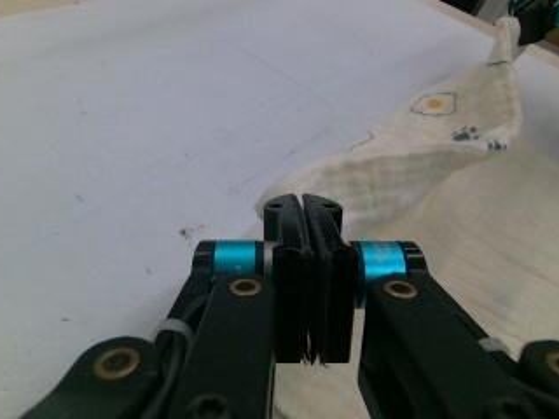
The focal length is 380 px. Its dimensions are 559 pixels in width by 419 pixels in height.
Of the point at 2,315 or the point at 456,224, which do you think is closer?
the point at 2,315

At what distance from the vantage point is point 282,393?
151mm

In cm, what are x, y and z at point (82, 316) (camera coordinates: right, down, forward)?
(-8.1, 4.4, 15.2)

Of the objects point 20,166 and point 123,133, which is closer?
point 20,166

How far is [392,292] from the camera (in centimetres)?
7.2

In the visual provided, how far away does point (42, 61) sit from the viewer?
0.256 meters

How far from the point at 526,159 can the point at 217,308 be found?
0.327 meters

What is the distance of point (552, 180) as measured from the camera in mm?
301

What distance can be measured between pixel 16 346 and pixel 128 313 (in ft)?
0.136

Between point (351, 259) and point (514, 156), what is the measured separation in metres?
0.293

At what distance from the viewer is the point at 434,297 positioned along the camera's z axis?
0.071 meters

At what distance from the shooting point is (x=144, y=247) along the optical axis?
18.0cm

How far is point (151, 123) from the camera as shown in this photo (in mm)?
240

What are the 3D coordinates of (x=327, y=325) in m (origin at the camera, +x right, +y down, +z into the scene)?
(0.010, 0.025, 0.083)

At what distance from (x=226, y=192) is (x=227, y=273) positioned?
13.3 cm

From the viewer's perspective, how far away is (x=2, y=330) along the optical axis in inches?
5.57

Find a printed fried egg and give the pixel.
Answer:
(435, 103)

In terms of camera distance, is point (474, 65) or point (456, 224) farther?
point (474, 65)
